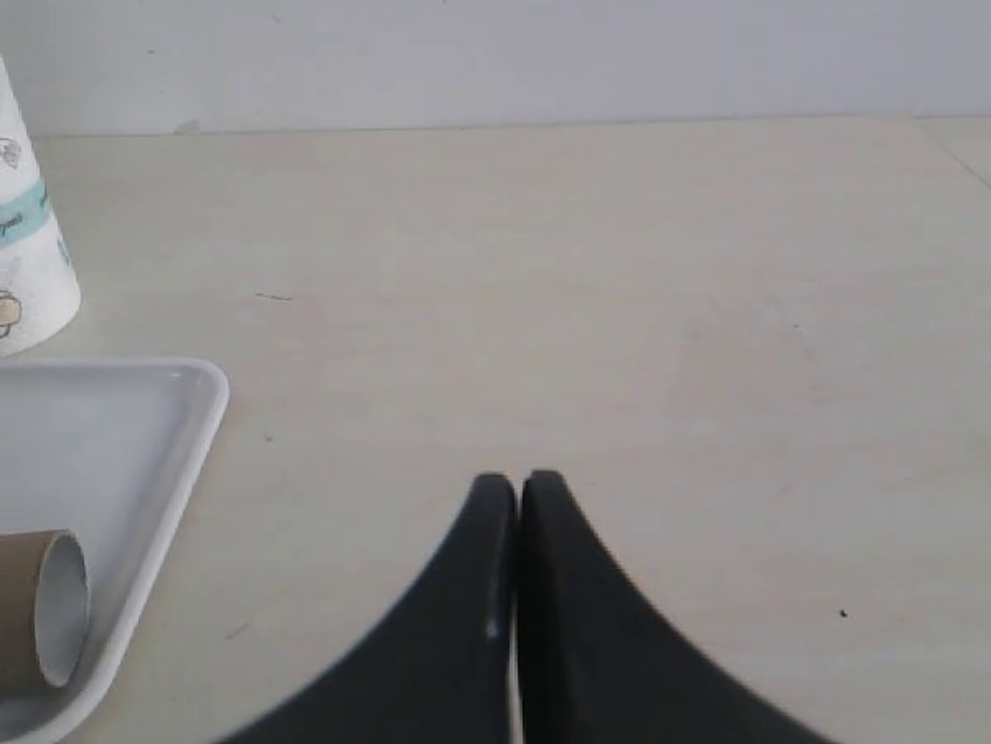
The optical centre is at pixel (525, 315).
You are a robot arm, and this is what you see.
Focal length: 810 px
(1) Please determine the vector pointing from the gripper's fingertips to the roll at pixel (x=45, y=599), with components in centimeters along the camera axes (x forward, y right, z down).
Solution: (14.1, -15.2, 5.9)
